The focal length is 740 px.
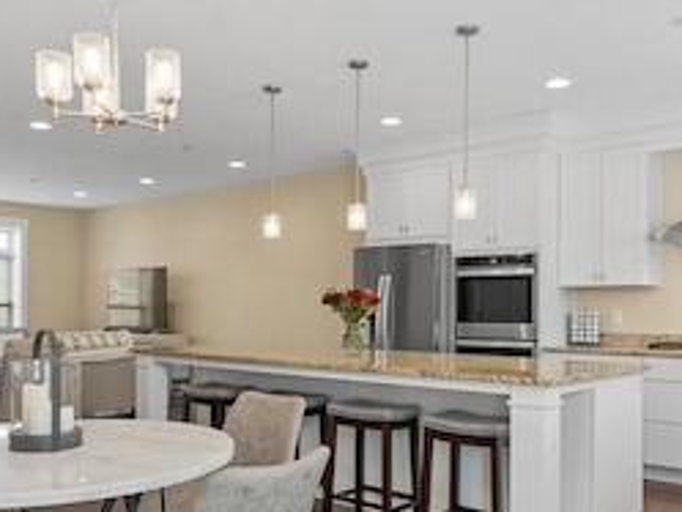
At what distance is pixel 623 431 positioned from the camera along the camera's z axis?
144 inches

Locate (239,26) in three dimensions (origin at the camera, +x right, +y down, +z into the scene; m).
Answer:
(-0.52, -1.15, 3.90)

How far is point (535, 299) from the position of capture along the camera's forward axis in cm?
547

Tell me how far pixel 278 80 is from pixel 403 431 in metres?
2.34

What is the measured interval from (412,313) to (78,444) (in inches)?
163

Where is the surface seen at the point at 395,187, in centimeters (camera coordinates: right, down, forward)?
(47, -56, 647)

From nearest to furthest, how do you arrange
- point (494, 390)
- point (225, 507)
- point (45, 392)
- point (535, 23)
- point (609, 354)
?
point (225, 507) < point (45, 392) < point (494, 390) < point (535, 23) < point (609, 354)

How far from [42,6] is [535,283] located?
3670 mm

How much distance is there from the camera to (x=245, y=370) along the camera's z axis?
14.7ft

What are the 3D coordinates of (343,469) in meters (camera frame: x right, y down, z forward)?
(0.02, 1.29, 4.32)

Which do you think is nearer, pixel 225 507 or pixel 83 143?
pixel 225 507

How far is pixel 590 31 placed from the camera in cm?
391

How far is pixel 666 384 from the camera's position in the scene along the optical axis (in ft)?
16.1

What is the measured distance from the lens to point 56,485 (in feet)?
5.56

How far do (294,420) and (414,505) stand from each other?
1206mm

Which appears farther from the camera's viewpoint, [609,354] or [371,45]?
[609,354]

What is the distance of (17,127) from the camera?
6.06m

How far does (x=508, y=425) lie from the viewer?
11.0ft

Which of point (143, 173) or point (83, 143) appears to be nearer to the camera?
point (83, 143)

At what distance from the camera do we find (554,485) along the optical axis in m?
3.02

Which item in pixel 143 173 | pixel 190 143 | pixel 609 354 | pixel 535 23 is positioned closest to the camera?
pixel 535 23

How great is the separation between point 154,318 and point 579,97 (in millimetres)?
6146

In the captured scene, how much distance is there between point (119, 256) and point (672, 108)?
7716mm
